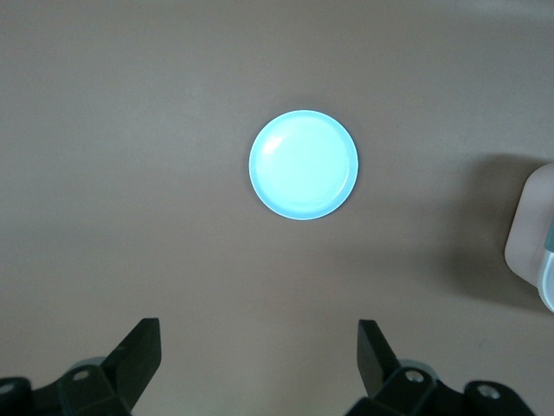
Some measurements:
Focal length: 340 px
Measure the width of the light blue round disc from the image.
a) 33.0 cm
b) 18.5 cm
b
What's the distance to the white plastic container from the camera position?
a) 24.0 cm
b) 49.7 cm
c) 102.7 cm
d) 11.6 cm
b
